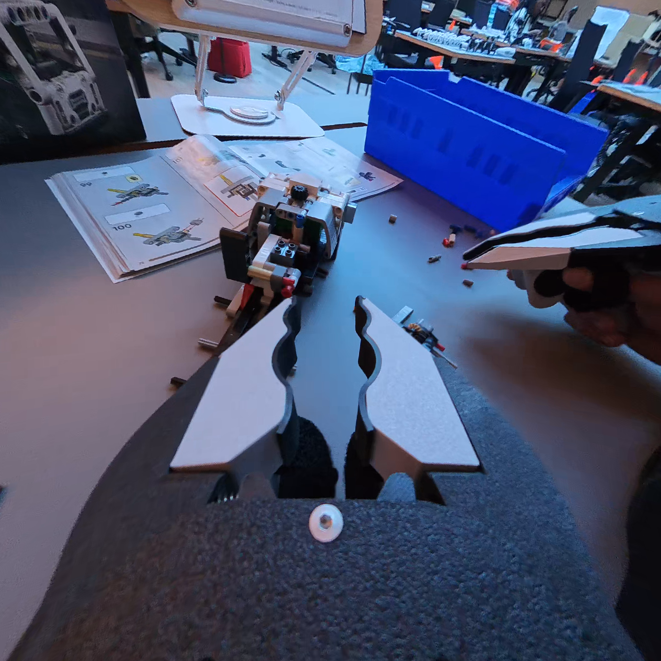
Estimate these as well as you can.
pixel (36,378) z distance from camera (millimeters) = 166
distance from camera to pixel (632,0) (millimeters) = 4115
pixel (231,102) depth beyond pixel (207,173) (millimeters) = 181
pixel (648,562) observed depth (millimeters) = 159
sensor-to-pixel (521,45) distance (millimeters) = 3000
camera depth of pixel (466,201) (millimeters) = 385
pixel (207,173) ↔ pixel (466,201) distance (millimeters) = 335
